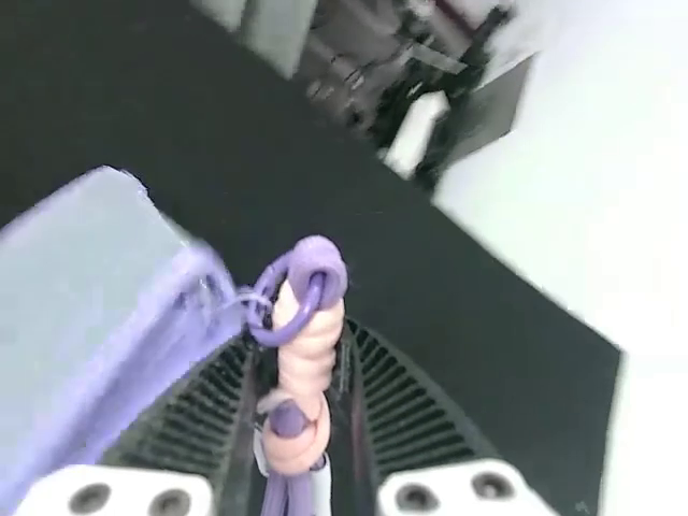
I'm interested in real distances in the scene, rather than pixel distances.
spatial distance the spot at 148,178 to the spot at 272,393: 26.5 centimeters
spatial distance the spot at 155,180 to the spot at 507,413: 35.6 centimeters
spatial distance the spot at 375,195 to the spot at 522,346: 20.5 centimeters
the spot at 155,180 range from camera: 34.5 centimeters
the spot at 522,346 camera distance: 46.8 centimeters
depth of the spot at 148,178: 34.3 centimeters
